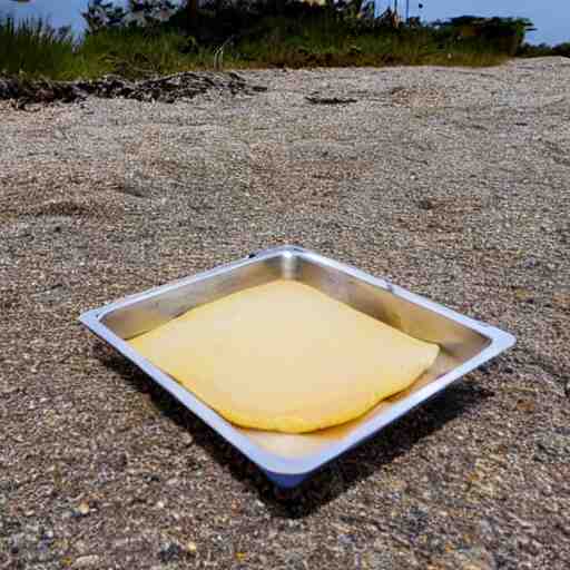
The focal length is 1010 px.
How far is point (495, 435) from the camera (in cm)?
72.8
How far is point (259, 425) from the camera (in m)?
0.686
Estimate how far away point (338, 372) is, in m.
0.747
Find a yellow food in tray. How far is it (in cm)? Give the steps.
Location: (285, 357)
Endpoints: (129, 342), (428, 366)
Size in pixels = sqrt((428 - 129)^2 + (366 - 342)^2) = 300 px
Real size: about 22.8 cm
Distance from the camera = focal length * real size / size in pixels = 1010 * 22.8 / 300 = 76.8 cm
